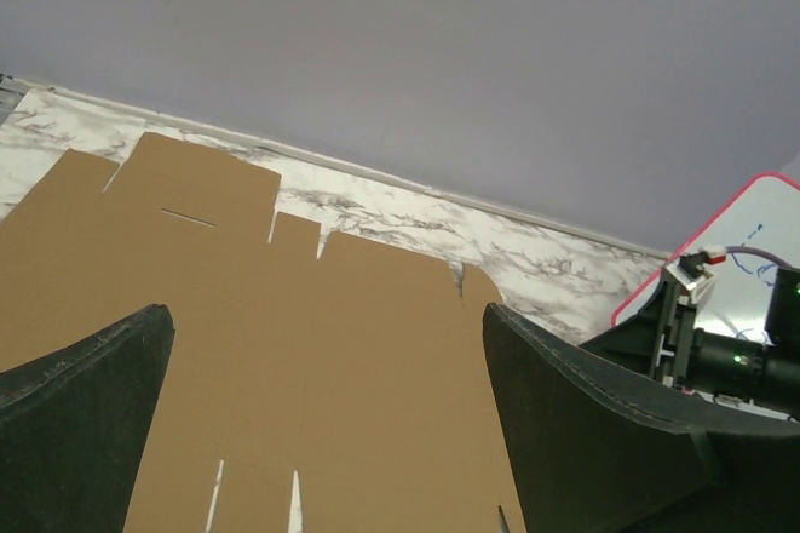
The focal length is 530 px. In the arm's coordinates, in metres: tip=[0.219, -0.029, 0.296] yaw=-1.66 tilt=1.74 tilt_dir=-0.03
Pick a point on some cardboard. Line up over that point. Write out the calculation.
Cardboard: at (326, 382)
Spot straight below the gripper: below the picture
Gap right in the picture ≈ 0.094 m
Gap up in the picture ≈ 0.192 m
Picture right, in the arm's axes = (cos(yaw), sin(yaw)) = (cos(-1.66), sin(-1.66)) = (-0.089, -0.996)
Picture up, in the arm's axes = (-sin(yaw), cos(yaw)) = (0.996, -0.089)
Move = gap right × picture right + gap up × picture up = 0.094 × (-0.089, -0.996) + 0.192 × (0.996, -0.089) = (0.183, -0.111) m
Goal = tip + move = (0.219, -0.029) + (0.183, -0.111) = (0.402, -0.140) m
Distance to move = √(0.183² + (-0.111)²) = 0.214 m
Already lined up (within 0.02 m)? 0.214 ≥ 0.02, so no
